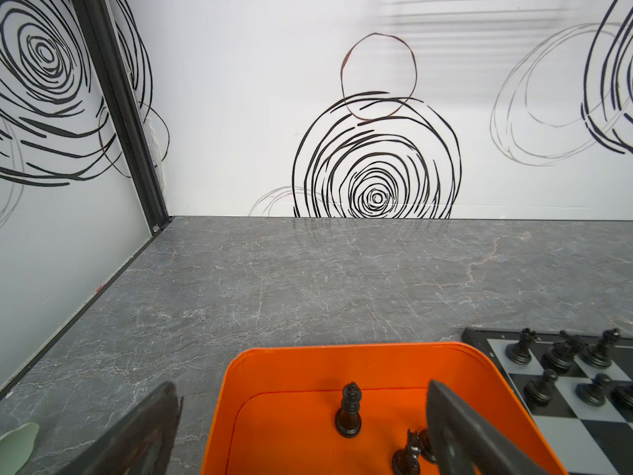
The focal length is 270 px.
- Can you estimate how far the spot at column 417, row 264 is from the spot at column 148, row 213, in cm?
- Around 48.8cm.
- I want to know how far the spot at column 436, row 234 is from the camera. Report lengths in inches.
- Around 17.5in.
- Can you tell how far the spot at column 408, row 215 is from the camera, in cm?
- Around 53.9cm.
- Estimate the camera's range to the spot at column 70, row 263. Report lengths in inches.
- Around 13.6in.
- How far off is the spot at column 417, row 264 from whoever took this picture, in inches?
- Around 14.9in.
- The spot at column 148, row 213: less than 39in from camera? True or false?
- True.
